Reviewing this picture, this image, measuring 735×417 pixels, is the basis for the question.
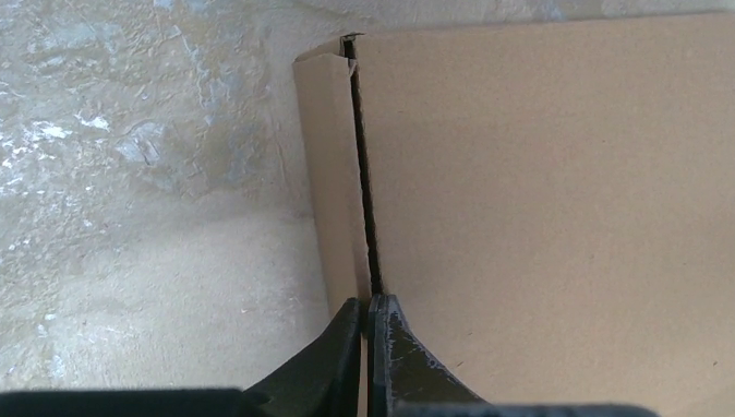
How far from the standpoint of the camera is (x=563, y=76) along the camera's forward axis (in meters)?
0.150

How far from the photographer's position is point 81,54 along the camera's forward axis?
6.20 inches

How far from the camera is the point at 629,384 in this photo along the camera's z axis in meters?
0.199

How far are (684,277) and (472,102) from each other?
0.138 meters

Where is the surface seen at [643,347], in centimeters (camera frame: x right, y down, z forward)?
(12.2, 6.1, 19.6)

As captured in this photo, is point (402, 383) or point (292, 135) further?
point (292, 135)

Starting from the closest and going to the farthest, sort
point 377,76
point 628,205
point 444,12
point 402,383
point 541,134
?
point 402,383, point 377,76, point 541,134, point 628,205, point 444,12

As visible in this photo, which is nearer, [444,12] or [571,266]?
[571,266]

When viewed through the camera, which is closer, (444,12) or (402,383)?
(402,383)

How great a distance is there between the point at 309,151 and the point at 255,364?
9.5 cm

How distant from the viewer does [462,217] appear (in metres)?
0.146

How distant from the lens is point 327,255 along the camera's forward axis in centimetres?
17.8

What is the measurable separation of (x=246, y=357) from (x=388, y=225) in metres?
0.103

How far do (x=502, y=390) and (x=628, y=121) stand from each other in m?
0.109

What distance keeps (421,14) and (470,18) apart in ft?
0.079

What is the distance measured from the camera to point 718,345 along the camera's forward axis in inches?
8.59

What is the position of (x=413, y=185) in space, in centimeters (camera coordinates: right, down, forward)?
(1.4, -0.7, 13.7)

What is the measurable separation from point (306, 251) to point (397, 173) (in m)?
0.079

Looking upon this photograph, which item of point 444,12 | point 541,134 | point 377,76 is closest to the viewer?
point 377,76

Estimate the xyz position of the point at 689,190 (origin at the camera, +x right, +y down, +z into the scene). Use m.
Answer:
(0.133, -0.008, 0.184)

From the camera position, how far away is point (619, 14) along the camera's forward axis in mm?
231

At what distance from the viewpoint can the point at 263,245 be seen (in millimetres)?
193

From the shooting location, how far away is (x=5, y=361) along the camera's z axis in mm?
169
